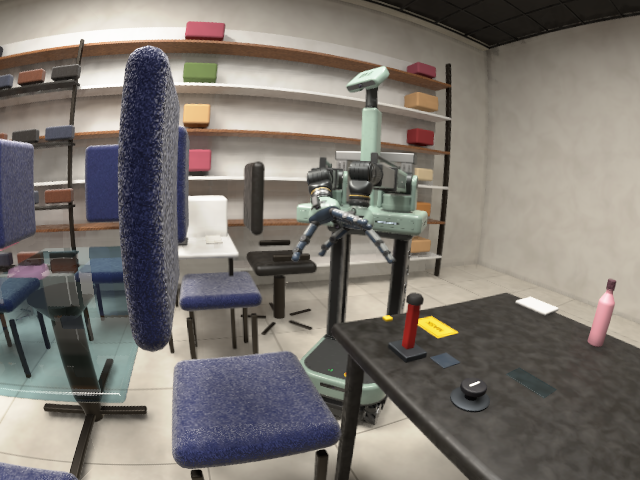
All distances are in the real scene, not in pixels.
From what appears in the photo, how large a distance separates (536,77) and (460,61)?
1170mm

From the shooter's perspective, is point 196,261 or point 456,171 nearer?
point 196,261

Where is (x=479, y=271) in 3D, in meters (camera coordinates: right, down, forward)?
(2.365, 0.467, 4.455)

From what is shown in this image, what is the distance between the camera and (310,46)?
312.7 centimetres

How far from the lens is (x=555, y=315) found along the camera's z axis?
1.02 m

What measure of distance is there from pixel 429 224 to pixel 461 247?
0.98 meters

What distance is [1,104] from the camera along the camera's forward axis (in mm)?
1954

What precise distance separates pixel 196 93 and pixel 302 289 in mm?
2321

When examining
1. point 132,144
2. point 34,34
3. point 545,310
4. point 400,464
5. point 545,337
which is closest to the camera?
point 132,144

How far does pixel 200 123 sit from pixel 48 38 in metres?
2.09

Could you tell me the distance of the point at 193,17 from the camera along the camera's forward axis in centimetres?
279.0

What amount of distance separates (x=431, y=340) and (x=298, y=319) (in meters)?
1.98

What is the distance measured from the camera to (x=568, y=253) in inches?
130.83

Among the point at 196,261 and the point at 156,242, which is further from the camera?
the point at 196,261

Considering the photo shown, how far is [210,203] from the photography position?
2.42m

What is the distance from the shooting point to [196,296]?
1696mm

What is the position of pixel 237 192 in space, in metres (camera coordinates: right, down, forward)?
(-0.825, -0.475, 3.187)

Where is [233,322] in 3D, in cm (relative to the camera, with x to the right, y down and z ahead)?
(-59.2, 56.4, 214.2)

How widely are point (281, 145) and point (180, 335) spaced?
2068 millimetres

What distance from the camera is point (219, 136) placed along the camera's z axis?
118.52 inches

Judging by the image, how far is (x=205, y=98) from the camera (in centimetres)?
287.9

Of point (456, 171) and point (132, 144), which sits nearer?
point (132, 144)

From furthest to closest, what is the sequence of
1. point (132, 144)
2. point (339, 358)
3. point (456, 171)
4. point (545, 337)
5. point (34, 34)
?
point (456, 171) > point (34, 34) > point (339, 358) > point (545, 337) > point (132, 144)
